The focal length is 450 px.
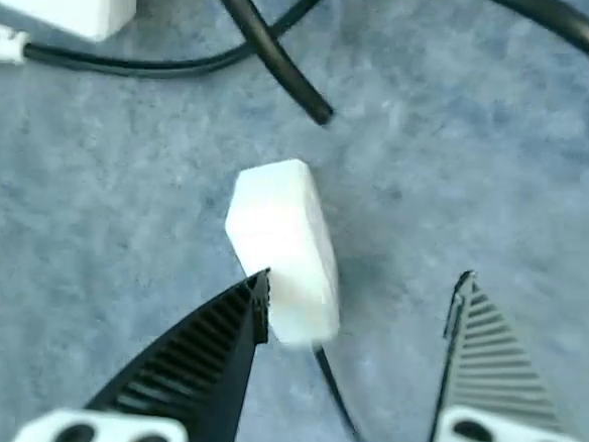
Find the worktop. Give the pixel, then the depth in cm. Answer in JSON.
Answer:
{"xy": [89, 233], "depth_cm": 17.3}

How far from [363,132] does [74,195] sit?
4.20 inches

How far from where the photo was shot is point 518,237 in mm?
156

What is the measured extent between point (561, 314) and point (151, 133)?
15.8 cm

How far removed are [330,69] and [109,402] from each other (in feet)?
0.362

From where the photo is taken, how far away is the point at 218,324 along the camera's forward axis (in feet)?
0.353

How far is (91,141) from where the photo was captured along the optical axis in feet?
0.522

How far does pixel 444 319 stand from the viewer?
0.171m

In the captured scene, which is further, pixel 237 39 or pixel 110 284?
pixel 110 284

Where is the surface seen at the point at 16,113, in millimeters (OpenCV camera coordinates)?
(-97, -37, 159)

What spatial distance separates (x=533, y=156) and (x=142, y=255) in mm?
140

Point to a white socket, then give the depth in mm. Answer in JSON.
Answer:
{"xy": [280, 248], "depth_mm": 137}

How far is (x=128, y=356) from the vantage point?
0.630ft

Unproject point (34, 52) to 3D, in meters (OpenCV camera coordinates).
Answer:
(-0.084, -0.054, 0.147)

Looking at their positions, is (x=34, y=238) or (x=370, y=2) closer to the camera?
(x=370, y=2)

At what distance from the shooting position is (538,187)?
15.0 centimetres

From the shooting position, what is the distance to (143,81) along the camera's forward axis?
15.0 centimetres

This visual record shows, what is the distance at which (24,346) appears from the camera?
195 mm
